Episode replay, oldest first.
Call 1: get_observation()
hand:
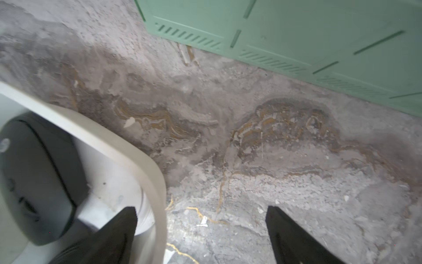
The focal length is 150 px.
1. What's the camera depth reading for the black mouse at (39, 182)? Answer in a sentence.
I'd say 9.3 centimetres.
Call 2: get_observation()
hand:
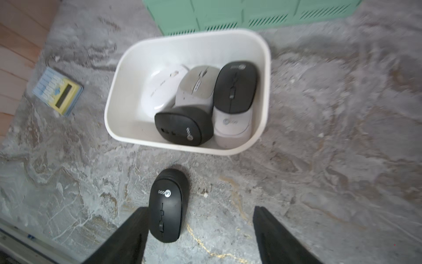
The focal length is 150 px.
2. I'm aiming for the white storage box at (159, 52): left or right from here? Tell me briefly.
Left, as far as I can tell.
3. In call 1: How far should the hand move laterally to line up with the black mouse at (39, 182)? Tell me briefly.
10.4 centimetres to the left, more or less.
